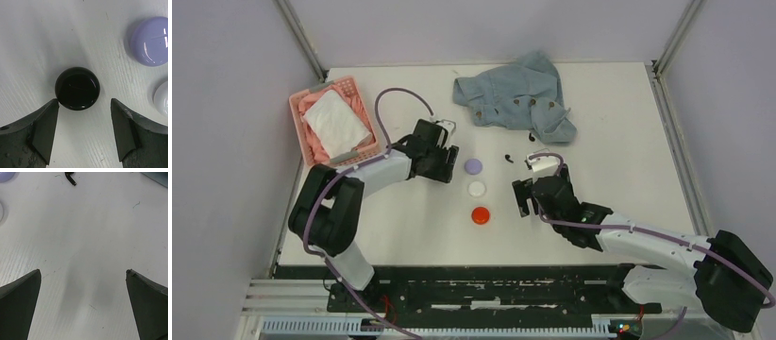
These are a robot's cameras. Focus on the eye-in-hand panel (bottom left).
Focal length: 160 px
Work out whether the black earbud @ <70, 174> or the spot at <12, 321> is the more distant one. The black earbud @ <70, 174>
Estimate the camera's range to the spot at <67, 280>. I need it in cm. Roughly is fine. Approximately 23 cm
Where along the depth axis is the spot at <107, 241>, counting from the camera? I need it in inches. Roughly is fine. Approximately 9 in
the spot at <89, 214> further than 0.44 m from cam No
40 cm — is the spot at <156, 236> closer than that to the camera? Yes
